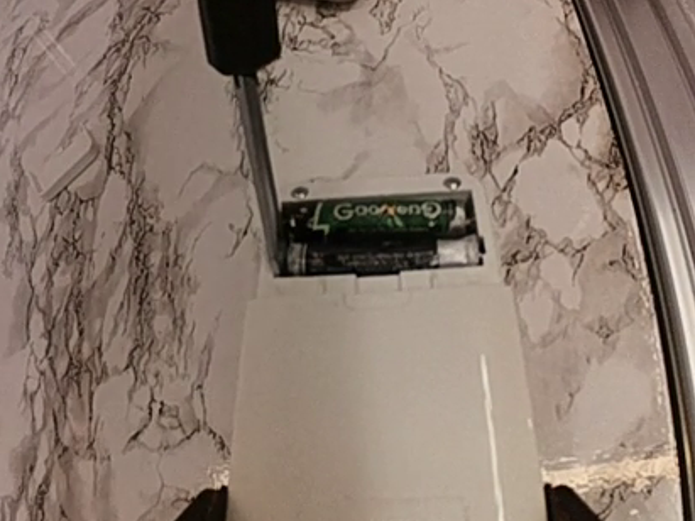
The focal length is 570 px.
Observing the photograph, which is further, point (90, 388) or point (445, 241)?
point (90, 388)

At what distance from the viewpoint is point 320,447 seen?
0.095 metres

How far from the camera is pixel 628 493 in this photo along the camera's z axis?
0.193 m

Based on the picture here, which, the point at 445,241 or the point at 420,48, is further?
the point at 420,48

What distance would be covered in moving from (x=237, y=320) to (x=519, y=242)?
0.461 ft

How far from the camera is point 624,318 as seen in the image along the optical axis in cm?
22.2

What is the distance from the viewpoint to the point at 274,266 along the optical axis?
0.402 feet

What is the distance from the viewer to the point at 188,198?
32.4 cm

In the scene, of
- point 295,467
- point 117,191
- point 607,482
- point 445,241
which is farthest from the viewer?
point 117,191

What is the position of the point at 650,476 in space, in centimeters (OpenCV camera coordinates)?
(11.7, 8.7, 19.3)

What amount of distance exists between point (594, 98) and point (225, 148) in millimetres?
212

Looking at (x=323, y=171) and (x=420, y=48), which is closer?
(x=323, y=171)

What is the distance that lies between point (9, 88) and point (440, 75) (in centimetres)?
40.9

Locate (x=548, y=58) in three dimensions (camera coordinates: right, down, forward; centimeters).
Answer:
(11.2, -11.3, 29.3)

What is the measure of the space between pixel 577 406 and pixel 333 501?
15.8 cm

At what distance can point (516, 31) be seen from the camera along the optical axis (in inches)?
12.10

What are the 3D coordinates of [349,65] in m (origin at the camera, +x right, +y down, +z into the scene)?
(0.000, -0.118, 0.334)

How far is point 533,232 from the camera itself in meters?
0.252

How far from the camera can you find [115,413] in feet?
0.908

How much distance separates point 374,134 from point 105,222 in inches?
6.92

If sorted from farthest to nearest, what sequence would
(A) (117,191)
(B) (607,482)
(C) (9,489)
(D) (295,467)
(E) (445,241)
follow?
(A) (117,191), (C) (9,489), (B) (607,482), (E) (445,241), (D) (295,467)

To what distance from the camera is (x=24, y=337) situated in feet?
1.048

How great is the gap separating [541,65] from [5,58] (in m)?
0.517
